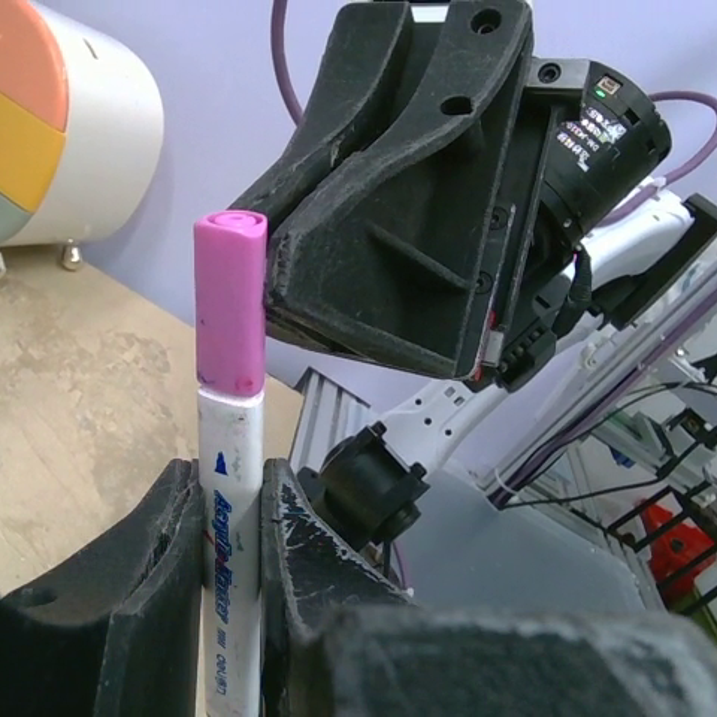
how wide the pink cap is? 1.1 centimetres
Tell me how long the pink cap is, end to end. 3.1 centimetres
